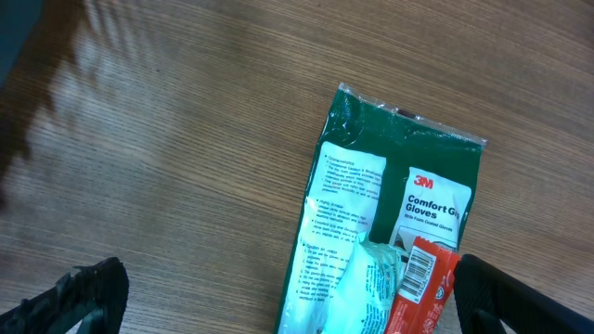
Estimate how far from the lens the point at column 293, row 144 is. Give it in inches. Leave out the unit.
9
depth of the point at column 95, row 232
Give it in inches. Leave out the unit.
8
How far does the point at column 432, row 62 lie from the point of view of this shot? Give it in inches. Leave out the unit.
10
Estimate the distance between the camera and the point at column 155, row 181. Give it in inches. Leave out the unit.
9
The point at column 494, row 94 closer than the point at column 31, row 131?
no
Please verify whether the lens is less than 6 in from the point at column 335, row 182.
no
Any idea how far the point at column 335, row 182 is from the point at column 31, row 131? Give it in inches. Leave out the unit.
9
